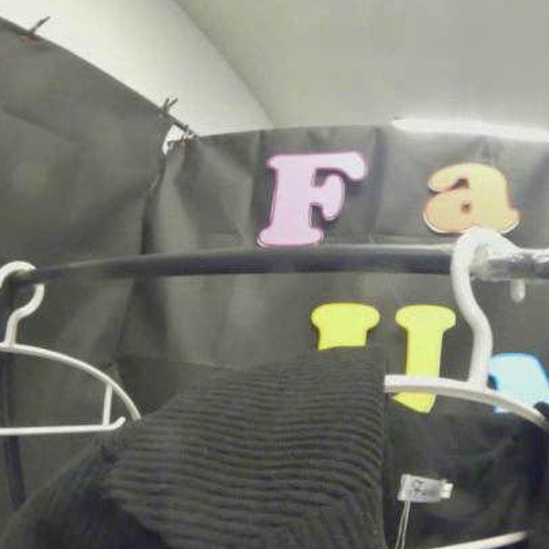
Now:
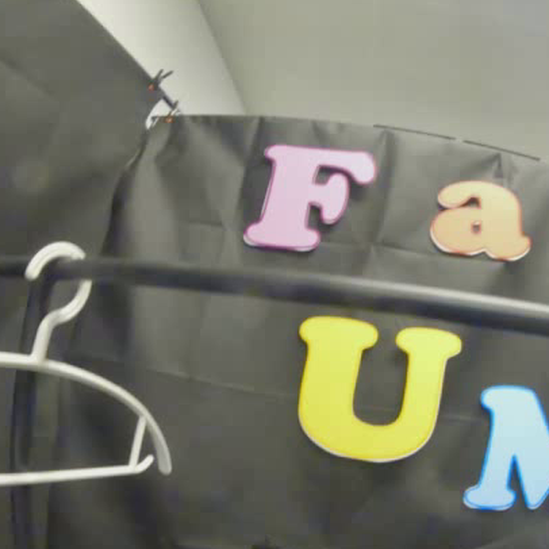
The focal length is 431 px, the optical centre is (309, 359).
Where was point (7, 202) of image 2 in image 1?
[44, 233]
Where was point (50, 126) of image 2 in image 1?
[72, 166]
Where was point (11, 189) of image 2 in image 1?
[45, 222]
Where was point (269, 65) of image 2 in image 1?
[284, 73]
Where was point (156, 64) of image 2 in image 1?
[162, 94]
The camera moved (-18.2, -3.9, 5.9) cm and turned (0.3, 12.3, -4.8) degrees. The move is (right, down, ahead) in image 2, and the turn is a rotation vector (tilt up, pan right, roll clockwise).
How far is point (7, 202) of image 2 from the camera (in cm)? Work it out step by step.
Match in image 1: (44, 233)
Lens distortion: too large to triangulate
Depth ≈ 69.1 cm
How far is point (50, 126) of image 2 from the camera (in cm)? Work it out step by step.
Match in image 1: (72, 166)
Lens distortion: too large to triangulate
Depth ≈ 74.6 cm
